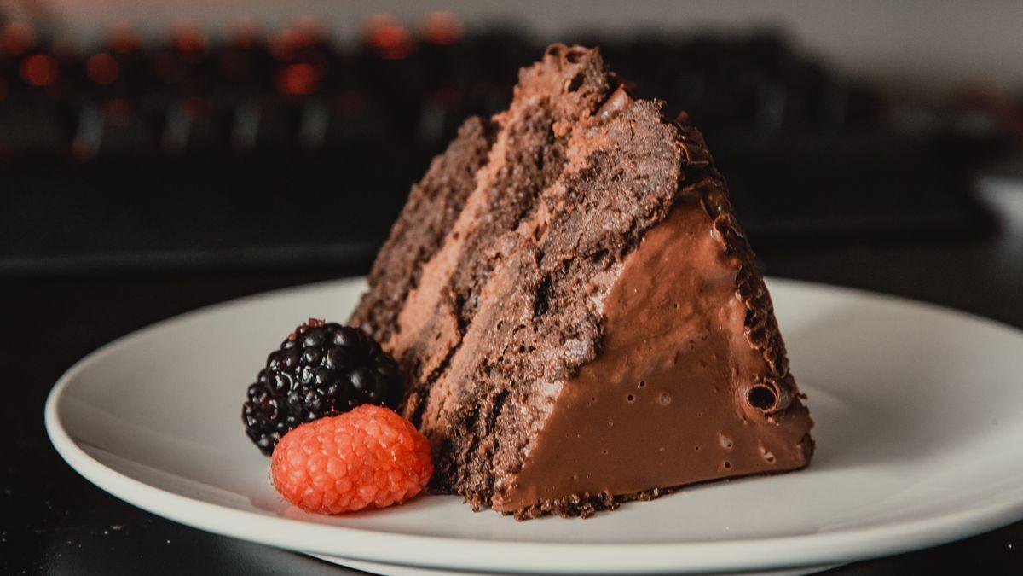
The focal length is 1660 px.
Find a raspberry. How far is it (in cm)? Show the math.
Pixel: (352, 462)
Opposite edges: (270, 472), (428, 453)
Size in pixels = √((428 - 270)² + (472 - 453)²) = 159 px
True size ≈ 2.5 cm
Depth = focal length × true size / size in pixels = 1660 × 2.5 / 159 = 26.1 cm
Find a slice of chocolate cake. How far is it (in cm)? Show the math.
Pixel: (581, 306)
Opposite edges: (495, 118), (671, 487)
Size in pixels = √((671 - 495)² + (487 - 118)²) = 409 px
True size ≈ 6.7 cm
Depth = focal length × true size / size in pixels = 1660 × 6.7 / 409 = 27.2 cm
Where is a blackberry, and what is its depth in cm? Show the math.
Pixel: (317, 381)
Opposite edges: (241, 413), (384, 352)
Size in pixels = √((384 - 241)² + (413 - 352)²) = 155 px
True size ≈ 2.7 cm
Depth = focal length × true size / size in pixels = 1660 × 2.7 / 155 = 28.9 cm
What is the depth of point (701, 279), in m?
0.27
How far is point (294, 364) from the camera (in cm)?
28.6
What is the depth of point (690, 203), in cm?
26.5
